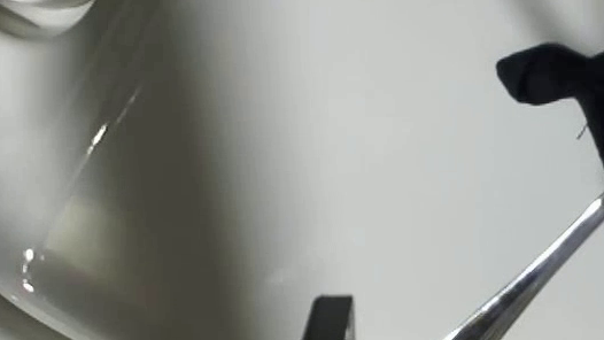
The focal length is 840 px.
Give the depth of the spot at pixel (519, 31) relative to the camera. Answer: About 25.6 cm
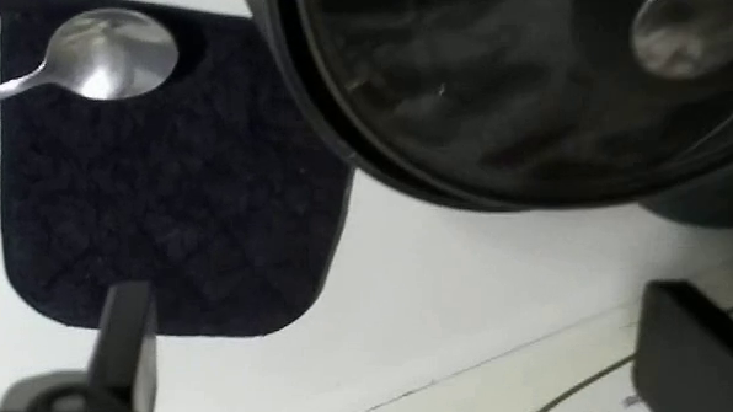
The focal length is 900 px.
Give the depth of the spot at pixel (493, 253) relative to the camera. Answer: About 47.0 cm
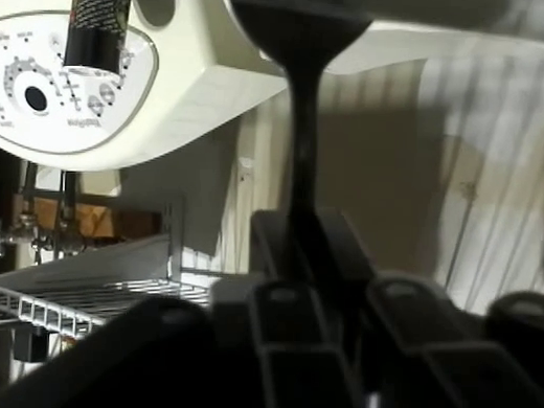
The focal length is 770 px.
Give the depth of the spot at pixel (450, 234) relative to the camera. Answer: About 79.4 cm
